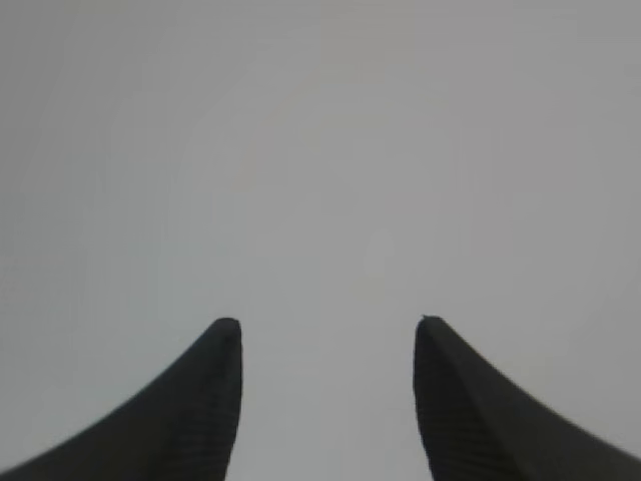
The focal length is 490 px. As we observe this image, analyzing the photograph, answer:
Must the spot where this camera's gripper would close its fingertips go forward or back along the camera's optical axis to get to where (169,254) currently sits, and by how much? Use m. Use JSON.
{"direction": "forward", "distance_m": 0.286}

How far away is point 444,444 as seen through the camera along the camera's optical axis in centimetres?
9.7

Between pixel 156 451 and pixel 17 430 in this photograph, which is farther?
pixel 17 430

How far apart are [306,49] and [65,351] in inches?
12.64

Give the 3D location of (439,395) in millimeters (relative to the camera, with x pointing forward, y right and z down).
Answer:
(99, 24, 34)

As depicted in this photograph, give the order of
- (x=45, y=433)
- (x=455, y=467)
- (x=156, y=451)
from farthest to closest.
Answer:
1. (x=45, y=433)
2. (x=455, y=467)
3. (x=156, y=451)

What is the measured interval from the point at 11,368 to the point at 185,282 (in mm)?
159

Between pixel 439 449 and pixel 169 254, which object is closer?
pixel 439 449

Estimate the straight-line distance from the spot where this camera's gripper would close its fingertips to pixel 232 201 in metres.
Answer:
0.30

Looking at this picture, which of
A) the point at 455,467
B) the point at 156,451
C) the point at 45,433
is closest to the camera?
the point at 156,451

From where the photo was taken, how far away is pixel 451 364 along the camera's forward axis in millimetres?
93

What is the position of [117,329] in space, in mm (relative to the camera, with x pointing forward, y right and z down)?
(405, -166, 86)

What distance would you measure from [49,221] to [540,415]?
42.5cm

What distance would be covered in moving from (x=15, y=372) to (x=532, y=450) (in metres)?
0.45

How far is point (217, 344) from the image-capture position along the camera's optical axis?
4.01 inches

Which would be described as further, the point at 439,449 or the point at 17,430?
the point at 17,430

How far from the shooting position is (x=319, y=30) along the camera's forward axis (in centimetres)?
42.2

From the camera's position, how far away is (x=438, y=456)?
102mm

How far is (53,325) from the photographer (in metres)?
0.41

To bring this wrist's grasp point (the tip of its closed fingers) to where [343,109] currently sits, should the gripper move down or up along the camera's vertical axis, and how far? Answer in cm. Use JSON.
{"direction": "up", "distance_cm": 13.0}

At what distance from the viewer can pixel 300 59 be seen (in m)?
0.42

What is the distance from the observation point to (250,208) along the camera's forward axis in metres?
0.41

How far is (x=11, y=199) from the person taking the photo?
412 mm

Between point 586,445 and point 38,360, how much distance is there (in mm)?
439

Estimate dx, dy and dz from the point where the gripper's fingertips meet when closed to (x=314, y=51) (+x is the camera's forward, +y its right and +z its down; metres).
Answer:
(0.303, -0.007, -0.179)

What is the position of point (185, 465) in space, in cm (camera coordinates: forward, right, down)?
(7.7, -2.1, 3.7)

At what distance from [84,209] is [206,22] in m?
0.19
